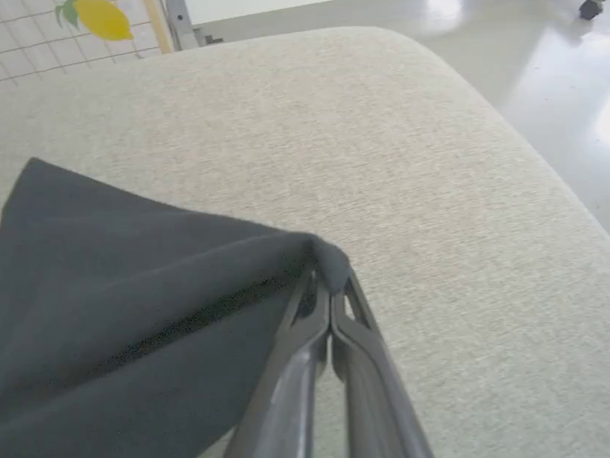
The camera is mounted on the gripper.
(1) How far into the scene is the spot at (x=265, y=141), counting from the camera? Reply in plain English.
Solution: Somewhere near 264 mm.
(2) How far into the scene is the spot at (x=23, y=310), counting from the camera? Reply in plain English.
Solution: Somewhere near 183 mm.
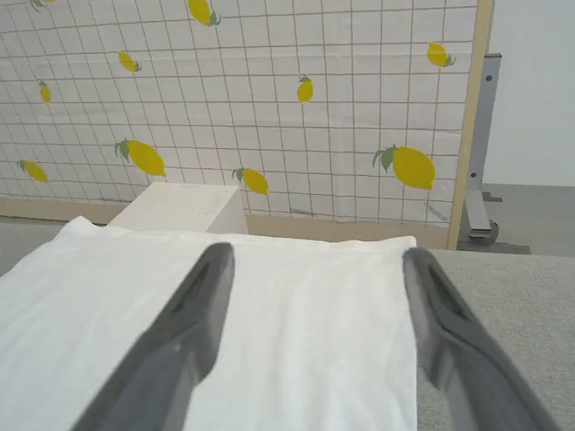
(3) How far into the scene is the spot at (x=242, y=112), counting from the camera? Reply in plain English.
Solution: Somewhere near 874 mm.
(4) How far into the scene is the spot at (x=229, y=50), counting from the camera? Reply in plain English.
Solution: Somewhere near 811 mm.
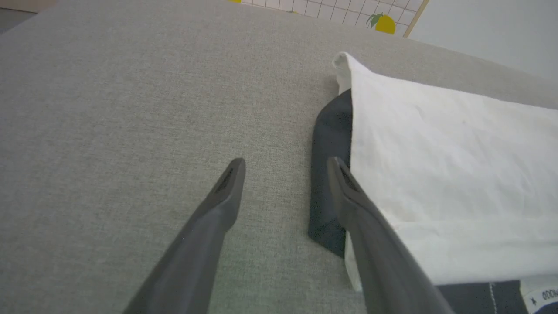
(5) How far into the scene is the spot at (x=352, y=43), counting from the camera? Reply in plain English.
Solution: Somewhere near 307 mm.
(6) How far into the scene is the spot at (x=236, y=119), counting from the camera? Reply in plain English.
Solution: Somewhere near 189 mm.
